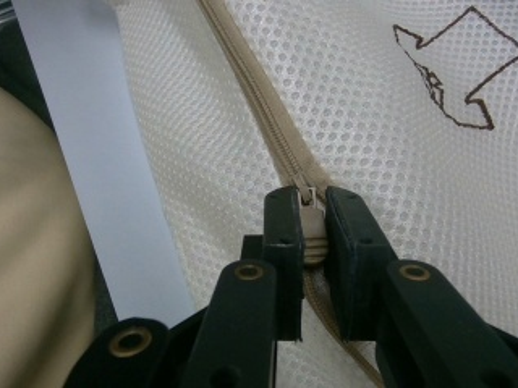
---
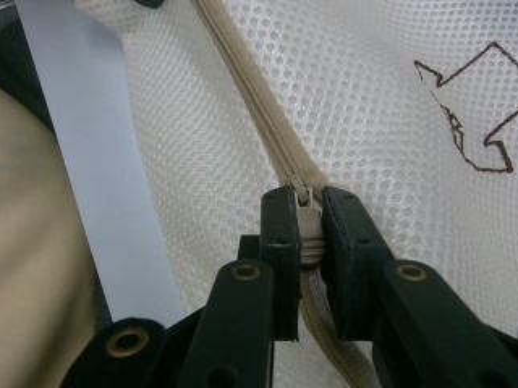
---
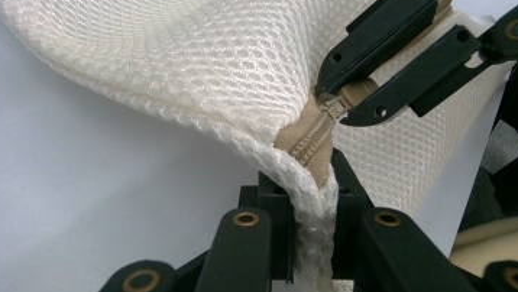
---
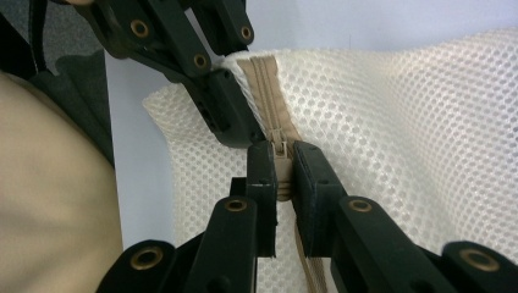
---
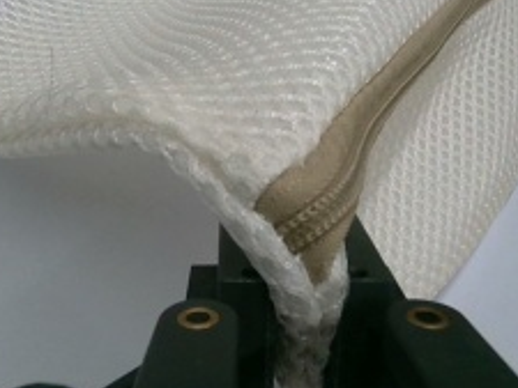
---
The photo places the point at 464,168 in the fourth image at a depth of 13.2 centimetres.
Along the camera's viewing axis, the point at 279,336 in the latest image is 8.5 centimetres out.
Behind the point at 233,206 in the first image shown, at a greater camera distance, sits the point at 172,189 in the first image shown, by 2.6 centimetres.
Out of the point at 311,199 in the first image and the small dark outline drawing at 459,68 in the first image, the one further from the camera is the small dark outline drawing at 459,68 in the first image.
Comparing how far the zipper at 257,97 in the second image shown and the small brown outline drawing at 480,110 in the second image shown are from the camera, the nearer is the zipper.
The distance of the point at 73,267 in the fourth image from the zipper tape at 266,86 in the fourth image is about 17.3 centimetres.
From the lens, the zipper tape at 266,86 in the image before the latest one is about 10.0 centimetres away.
